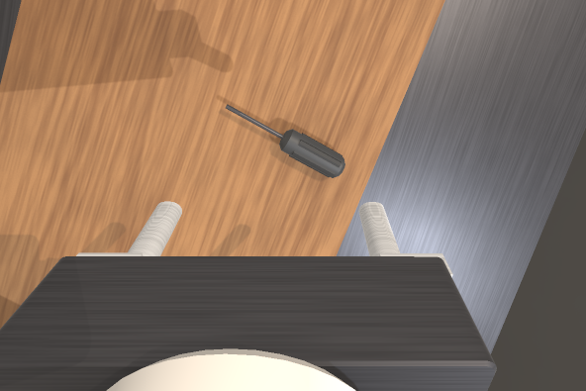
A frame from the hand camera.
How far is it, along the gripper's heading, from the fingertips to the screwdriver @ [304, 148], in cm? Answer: 8.5 cm
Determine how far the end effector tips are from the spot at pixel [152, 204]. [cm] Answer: 12.9 cm
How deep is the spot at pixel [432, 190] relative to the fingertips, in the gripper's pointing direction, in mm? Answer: 107 mm
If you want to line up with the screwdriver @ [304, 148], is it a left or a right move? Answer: right
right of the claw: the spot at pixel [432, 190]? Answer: yes
